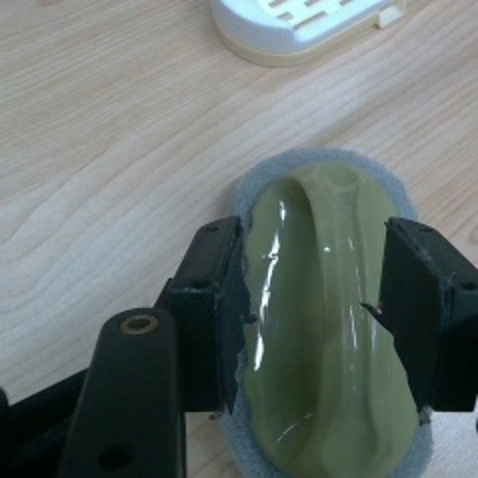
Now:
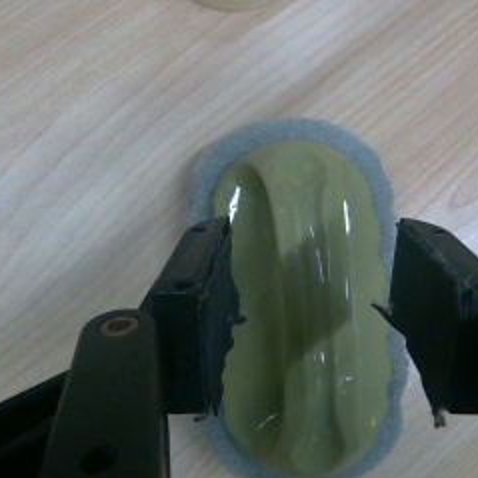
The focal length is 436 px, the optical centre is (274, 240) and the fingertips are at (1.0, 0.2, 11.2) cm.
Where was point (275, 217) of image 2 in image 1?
[316, 227]
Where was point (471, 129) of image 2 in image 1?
out of view
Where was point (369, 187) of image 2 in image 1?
[397, 206]
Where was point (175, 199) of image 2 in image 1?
[213, 219]
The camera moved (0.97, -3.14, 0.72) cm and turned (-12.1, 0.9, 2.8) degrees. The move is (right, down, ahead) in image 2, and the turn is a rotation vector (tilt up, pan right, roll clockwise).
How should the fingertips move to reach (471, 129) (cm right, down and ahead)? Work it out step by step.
In image 1: out of view, so can't triangulate
Depth by eye ≈ 19.3 cm
Right of the camera = (x - centre x) × depth / focal length = (471 - 274) × 19.3 / 436 = 8.7 cm
Down from the camera = (y - centre y) × depth / focal length = (129 - 240) × 19.3 / 436 = -4.9 cm
From the fingertips = (right, down, depth) - fingertips = (8.7, -4.9, 19.3) - (1.0, 0.2, 11.2) = (7.7, -5.1, 8.1) cm
Would closing now pinch that exact spot? no
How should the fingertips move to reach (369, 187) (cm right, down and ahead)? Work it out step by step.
In image 1: (397, 206)
Lens distortion: small
Corrected for the turn = (397, 206) rotated by (12.1, -0.9, -2.8) degrees = (390, 105)
Disparity in y = 105 - 187 = -82 px
Pixels from centre = 105 - 240 = -135 px
Depth = (focal length × move down - pixels from centre × move ahead) / disparity = (436 × (-3.14) - (-135) × 0.72) / (-82) = (-1369.04 - (-97.2)) / (-82) = -1271.84 / (-82) = 15.5 cm
Right of the camera = (x - centre x) × depth / focal length = (369 - 274) × 15.5 / 436 = 3.4 cm
Down from the camera = (y - centre y) × depth / focal length = (187 - 240) × 15.5 / 436 = -1.9 cm
From the fingertips = (right, down, depth) - fingertips = (3.4, -1.9, 15.5) - (1.0, 0.2, 11.2) = (2.4, -2.1, 4.3) cm
Would closing now pinch that exact spot? no
